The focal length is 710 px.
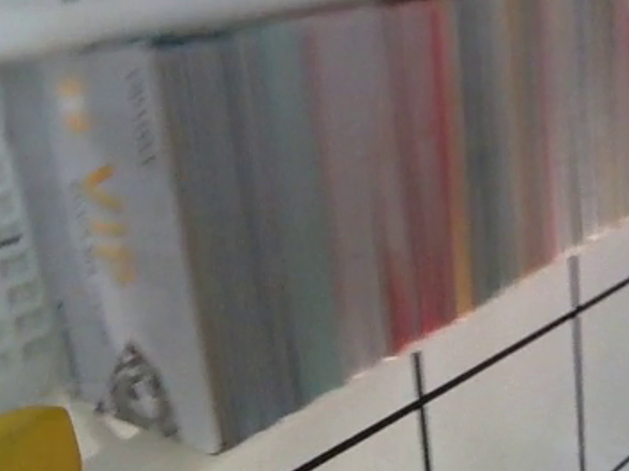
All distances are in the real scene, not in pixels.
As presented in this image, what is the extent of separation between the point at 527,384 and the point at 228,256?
0.207 m

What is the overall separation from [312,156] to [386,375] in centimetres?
12.7

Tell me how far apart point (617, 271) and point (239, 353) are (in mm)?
251

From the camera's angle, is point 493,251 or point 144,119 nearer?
point 144,119

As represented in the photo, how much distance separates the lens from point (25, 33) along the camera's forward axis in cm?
16.7

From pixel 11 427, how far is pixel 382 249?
99mm

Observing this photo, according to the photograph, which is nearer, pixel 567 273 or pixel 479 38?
pixel 479 38

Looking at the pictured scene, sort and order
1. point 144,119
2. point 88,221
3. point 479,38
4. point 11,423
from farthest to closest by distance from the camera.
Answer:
point 479,38, point 88,221, point 144,119, point 11,423

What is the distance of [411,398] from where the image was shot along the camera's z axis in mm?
266

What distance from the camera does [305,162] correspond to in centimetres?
15.1

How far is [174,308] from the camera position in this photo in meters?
0.144

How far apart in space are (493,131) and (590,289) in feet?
0.565

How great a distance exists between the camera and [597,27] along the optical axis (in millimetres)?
206

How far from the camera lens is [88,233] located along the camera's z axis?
158 mm

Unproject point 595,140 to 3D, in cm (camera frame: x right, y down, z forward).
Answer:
(8.8, -3.0, 21.5)

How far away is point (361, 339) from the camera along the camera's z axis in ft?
0.551

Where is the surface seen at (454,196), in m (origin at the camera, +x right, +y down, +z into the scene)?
(0.036, -0.010, 0.179)

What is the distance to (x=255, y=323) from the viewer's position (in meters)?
0.149

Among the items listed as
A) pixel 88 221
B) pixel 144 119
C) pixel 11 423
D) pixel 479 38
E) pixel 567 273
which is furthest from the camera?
pixel 567 273

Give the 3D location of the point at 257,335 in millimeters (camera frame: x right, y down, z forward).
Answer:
(-12, 21, 150)

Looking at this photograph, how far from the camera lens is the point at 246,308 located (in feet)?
0.484

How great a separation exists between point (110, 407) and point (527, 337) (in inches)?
7.53

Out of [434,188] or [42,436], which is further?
[434,188]
